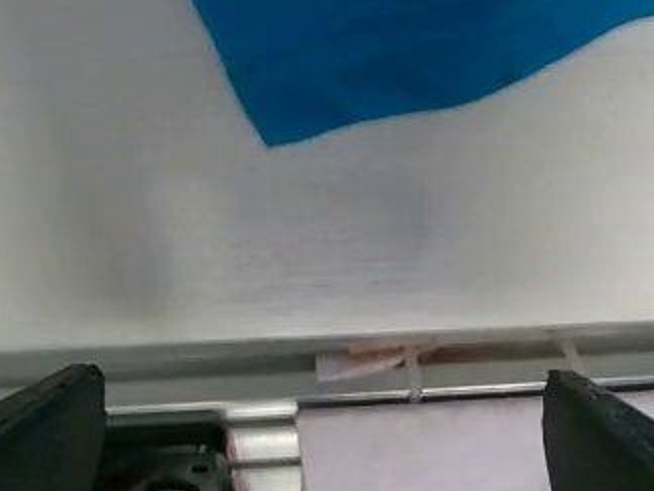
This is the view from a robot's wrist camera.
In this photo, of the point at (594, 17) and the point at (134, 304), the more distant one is the point at (134, 304).
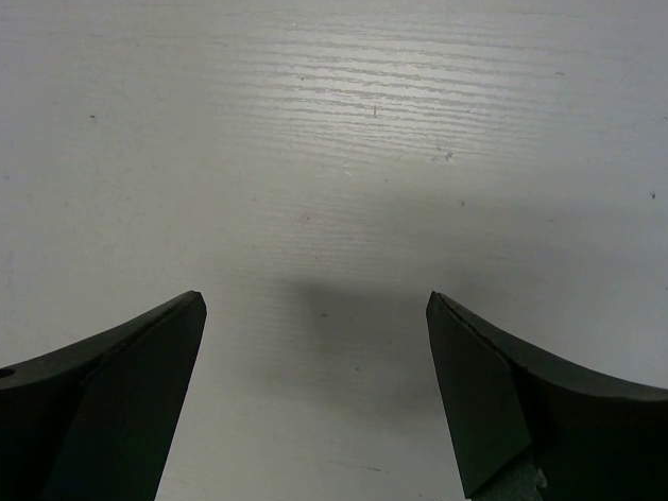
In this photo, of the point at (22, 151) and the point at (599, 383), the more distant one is the point at (22, 151).
